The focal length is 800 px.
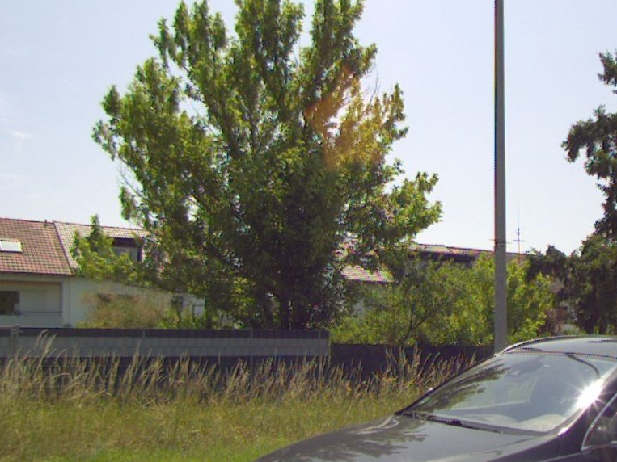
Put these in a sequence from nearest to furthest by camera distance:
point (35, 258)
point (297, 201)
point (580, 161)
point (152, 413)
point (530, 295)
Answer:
1. point (152, 413)
2. point (297, 201)
3. point (580, 161)
4. point (530, 295)
5. point (35, 258)

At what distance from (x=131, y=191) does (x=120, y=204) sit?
4.00m

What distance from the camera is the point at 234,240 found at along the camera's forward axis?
18.1 metres

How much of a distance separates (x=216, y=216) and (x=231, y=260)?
4.20 ft

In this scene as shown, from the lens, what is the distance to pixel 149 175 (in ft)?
67.6

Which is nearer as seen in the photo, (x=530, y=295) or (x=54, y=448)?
(x=54, y=448)

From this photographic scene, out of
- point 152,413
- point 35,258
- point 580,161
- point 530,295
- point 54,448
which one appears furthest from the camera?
point 35,258

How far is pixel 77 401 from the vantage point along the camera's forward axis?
1033 cm

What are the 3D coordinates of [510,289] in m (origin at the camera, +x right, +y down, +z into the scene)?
(9.44, 2.59, 36.33)

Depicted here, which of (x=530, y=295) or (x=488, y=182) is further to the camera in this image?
(x=530, y=295)

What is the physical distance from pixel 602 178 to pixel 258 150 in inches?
849

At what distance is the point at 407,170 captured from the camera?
937 inches

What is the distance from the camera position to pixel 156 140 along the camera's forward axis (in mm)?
18673

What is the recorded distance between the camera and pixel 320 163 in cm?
1904

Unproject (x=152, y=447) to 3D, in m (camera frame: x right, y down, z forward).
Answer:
(-1.88, 2.53, 9.69)

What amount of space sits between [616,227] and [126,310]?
69.0 ft

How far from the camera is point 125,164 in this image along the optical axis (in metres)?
23.3

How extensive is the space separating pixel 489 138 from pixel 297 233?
9936 millimetres

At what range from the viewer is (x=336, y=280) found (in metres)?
22.4

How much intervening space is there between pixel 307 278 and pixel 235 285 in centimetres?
589

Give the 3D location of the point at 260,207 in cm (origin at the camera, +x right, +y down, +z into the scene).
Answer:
(-104, -48, 1817)

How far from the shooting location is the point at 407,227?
2046 centimetres

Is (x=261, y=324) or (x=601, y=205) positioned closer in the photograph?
(x=261, y=324)
